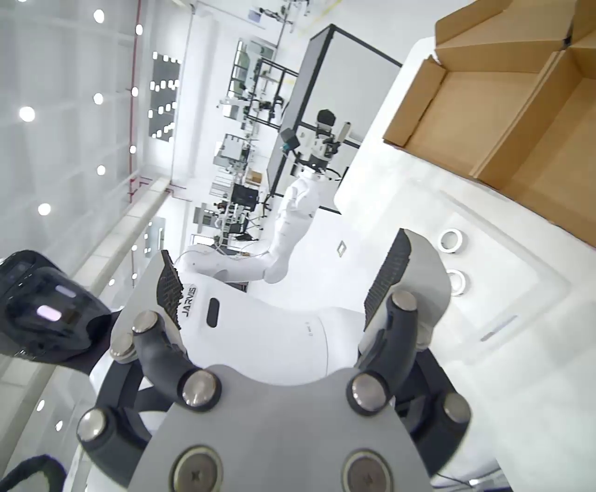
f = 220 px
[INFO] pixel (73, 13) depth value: 2.87 m.
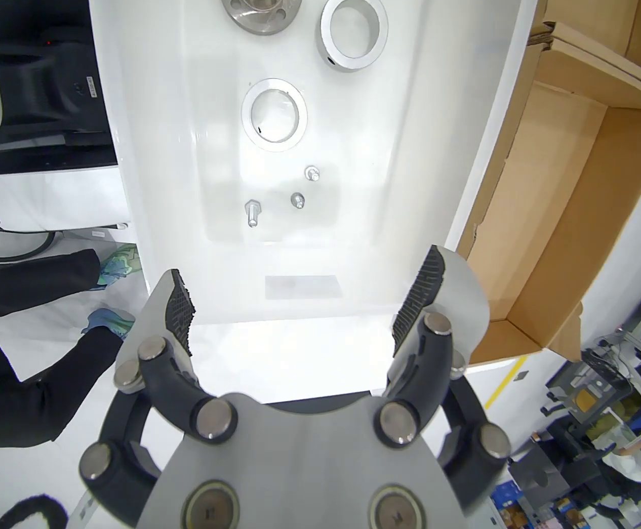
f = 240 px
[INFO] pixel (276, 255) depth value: 0.25 m.
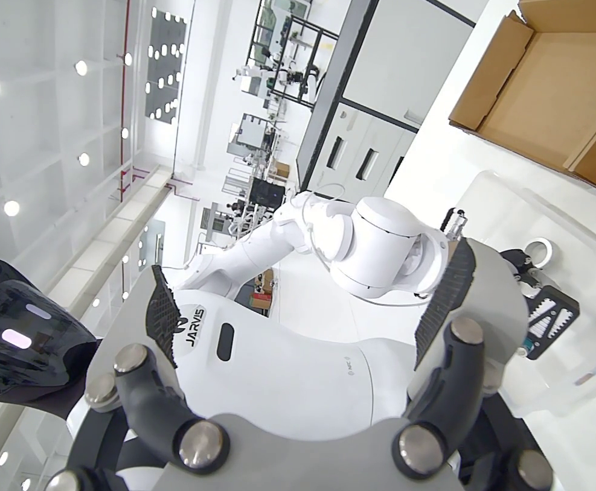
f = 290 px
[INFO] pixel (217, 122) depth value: 5.38 m.
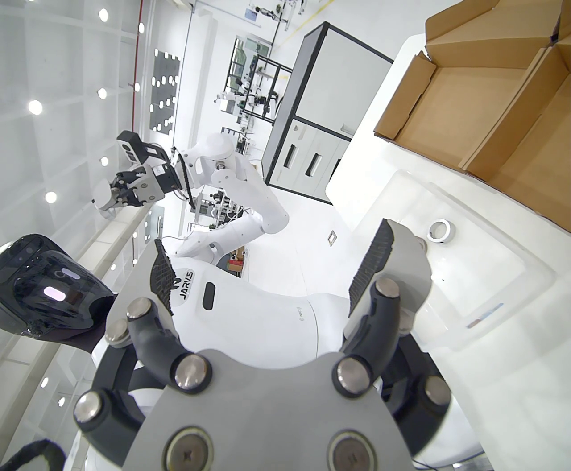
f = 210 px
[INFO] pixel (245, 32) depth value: 4.28 m.
